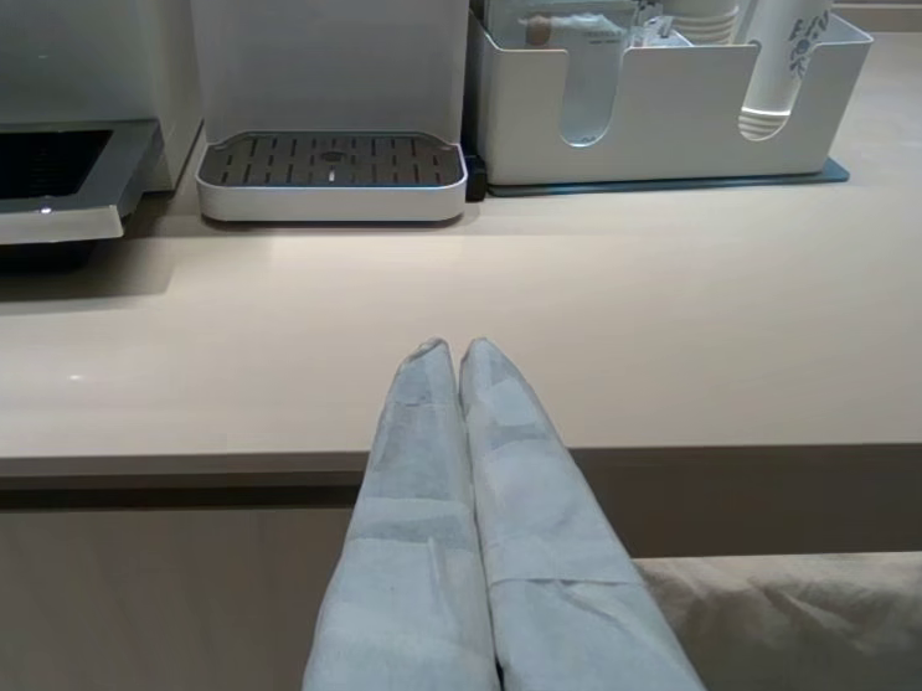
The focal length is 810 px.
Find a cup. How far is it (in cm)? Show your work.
Pixel: (791, 4)
Edges: (738, 32), (808, 61)
Apparent size = √((808 − 738)² + (61 − 32)²) = 76 px
Actual size ≈ 5.3 cm
Depth = focal length × actual size ÷ apparent size = 810 × 5.3 ÷ 76 = 56.5 cm
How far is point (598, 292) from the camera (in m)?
0.509
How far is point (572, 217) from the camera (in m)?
0.581
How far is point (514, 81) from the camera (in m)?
0.553
